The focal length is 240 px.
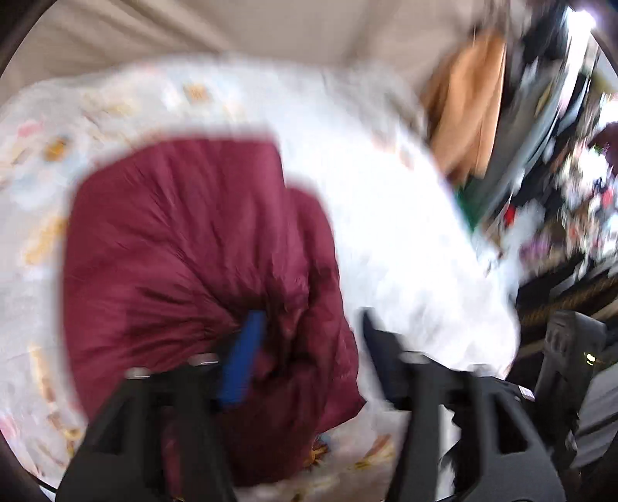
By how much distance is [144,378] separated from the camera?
2.38 inches

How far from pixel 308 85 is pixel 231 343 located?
625mm

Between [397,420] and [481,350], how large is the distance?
0.770 feet

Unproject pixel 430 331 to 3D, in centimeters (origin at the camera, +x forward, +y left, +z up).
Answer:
(30.9, -18.3, -11.8)

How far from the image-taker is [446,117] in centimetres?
48.5

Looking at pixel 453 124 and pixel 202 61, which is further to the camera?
pixel 453 124

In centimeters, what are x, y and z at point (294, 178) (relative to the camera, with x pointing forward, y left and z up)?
(35.7, 2.1, 11.6)

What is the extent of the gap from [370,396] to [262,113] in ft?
1.638

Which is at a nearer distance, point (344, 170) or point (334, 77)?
point (344, 170)

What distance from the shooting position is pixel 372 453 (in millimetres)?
192

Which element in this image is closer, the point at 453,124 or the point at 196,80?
the point at 196,80

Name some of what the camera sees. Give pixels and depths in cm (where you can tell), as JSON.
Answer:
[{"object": "white patterned bedsheet", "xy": [367, 192], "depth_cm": 40.0}, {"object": "orange-brown cloth", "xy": [467, 100], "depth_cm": 44.1}, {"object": "dark red quilted garment", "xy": [192, 239]}]

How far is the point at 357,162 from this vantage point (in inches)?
16.88

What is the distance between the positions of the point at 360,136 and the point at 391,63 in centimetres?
26.8

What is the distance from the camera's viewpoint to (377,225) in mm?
372

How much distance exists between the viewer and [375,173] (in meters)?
0.436

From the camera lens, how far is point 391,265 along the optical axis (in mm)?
343

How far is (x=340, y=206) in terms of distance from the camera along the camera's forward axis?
1.187ft
